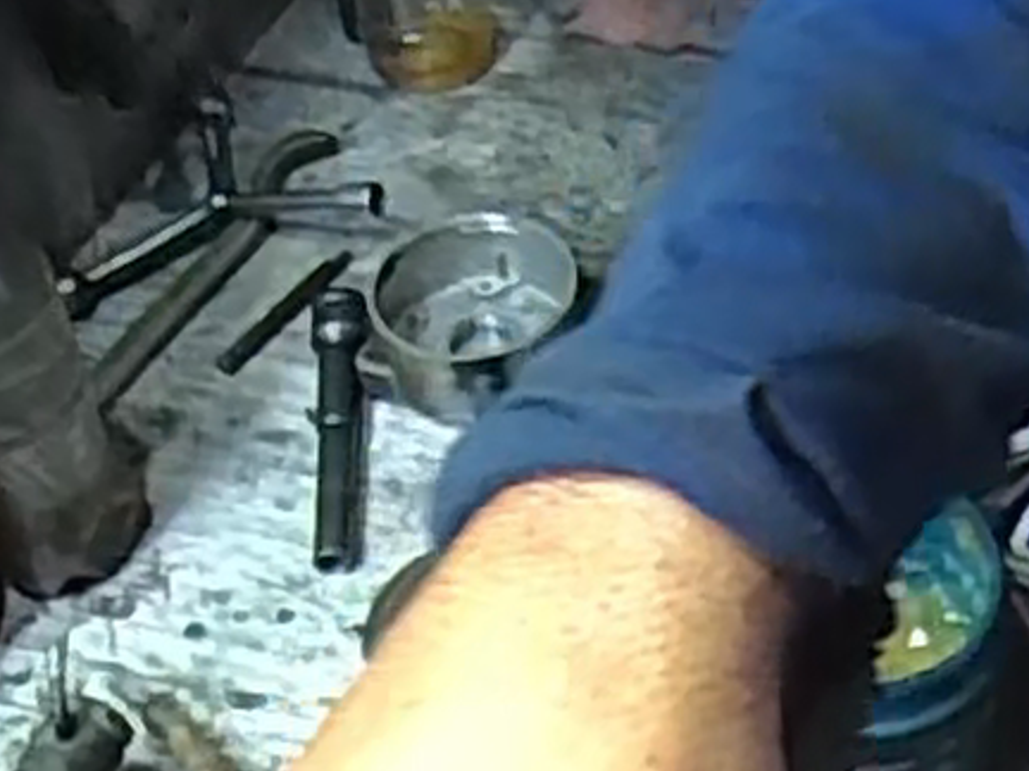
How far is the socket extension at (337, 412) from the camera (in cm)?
67.5
